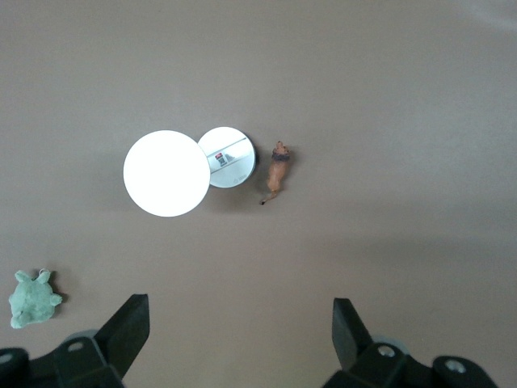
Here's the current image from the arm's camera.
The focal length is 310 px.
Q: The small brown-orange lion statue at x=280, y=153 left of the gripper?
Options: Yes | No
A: No
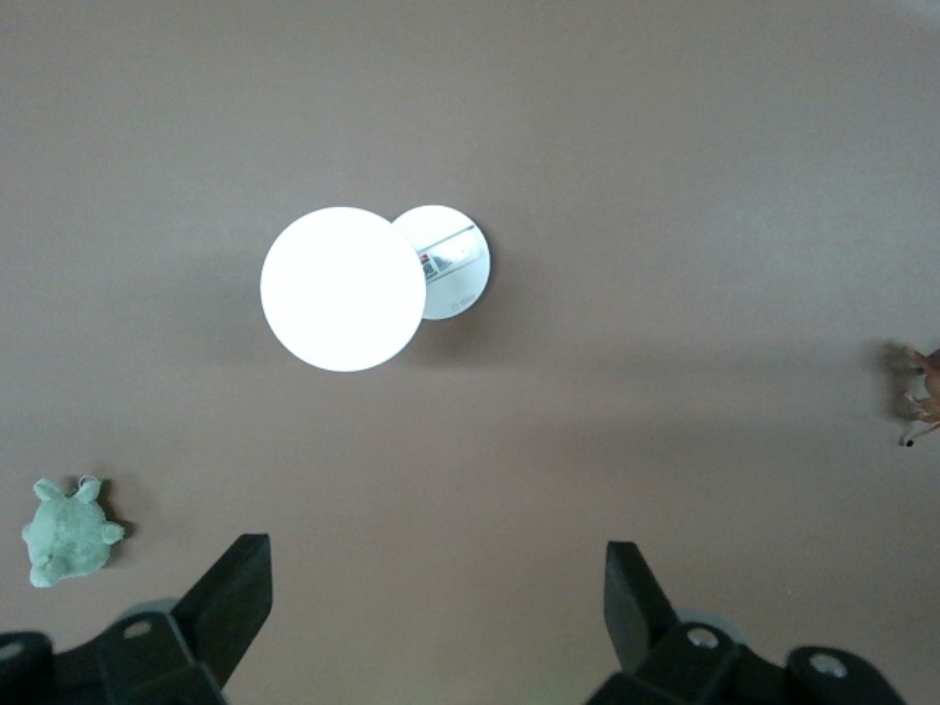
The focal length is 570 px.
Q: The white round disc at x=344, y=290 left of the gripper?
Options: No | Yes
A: Yes
